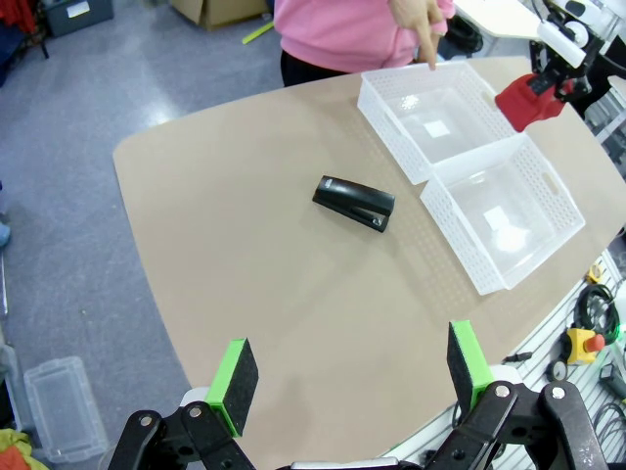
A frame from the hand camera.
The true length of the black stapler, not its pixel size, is 10.9 cm.
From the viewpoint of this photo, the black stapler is 49.6 cm away.
